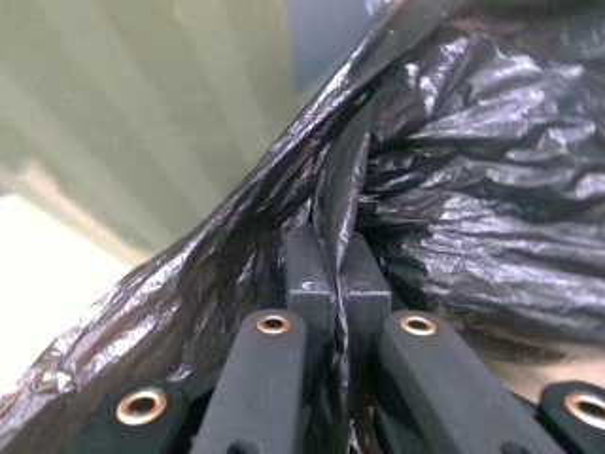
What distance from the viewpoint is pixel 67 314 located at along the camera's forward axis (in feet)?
0.598

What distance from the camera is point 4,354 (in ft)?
0.583

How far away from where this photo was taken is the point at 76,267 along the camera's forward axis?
196mm

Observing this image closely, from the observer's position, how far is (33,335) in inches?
7.08

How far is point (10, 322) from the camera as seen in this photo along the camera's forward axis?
18.7 cm

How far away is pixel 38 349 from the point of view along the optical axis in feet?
0.576

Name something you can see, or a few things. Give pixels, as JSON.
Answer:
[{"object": "bag", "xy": [492, 190]}]
